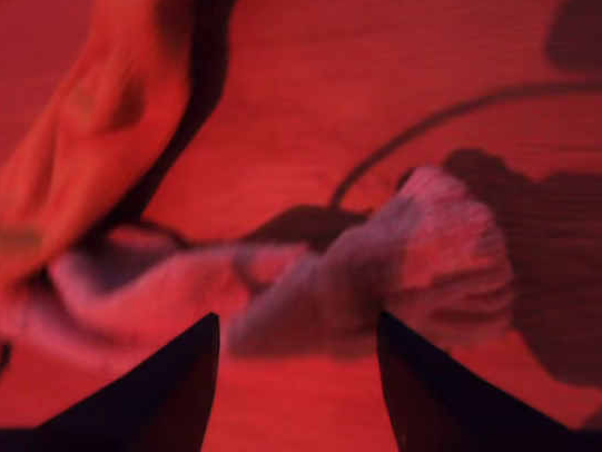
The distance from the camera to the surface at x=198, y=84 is 20.9 cm.
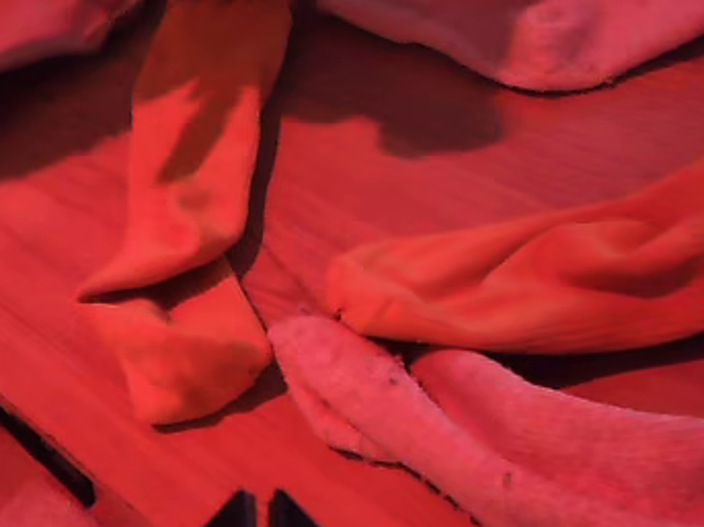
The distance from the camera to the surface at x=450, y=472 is 24.1 cm.
